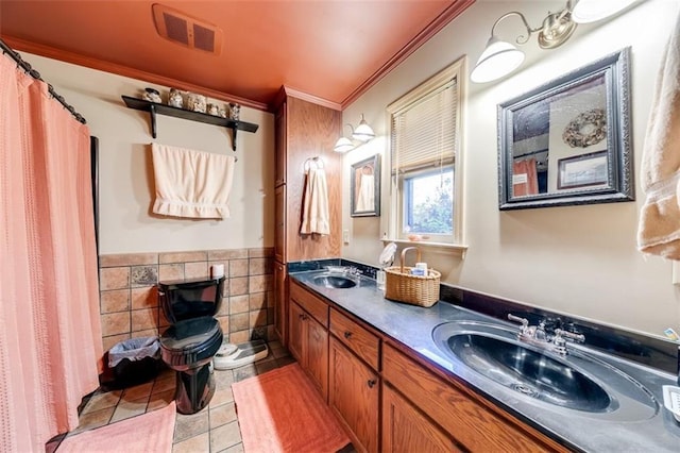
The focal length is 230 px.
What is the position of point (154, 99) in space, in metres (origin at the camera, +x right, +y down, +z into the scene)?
(-1.47, -1.01, 1.86)

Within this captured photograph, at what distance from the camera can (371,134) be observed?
1840mm

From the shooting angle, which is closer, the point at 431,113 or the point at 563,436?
the point at 563,436

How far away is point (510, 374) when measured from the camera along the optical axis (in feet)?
3.02

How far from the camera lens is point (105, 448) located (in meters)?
1.26

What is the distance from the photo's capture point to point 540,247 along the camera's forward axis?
0.99m

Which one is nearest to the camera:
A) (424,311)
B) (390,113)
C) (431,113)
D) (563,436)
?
(563,436)

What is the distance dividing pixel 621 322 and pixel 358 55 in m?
2.00

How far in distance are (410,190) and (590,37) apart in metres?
1.04

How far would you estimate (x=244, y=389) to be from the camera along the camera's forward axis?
1.71 meters

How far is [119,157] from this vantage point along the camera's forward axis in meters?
1.85

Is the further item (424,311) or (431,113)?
(431,113)

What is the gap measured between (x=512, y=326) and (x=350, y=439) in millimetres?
1047

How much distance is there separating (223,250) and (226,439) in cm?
139

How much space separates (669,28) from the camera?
0.72 metres

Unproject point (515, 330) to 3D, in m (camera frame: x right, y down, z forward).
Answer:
(0.75, 0.44, 1.00)

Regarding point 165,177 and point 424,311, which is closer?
point 424,311

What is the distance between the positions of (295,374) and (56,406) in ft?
4.35

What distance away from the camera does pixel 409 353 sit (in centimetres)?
87

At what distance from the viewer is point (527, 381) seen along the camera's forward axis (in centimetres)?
89

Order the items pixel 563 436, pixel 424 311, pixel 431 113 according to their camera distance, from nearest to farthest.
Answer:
1. pixel 563 436
2. pixel 424 311
3. pixel 431 113

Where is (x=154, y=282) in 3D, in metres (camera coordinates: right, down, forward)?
(-1.54, 0.46, 1.94)

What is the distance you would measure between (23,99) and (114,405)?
185 centimetres
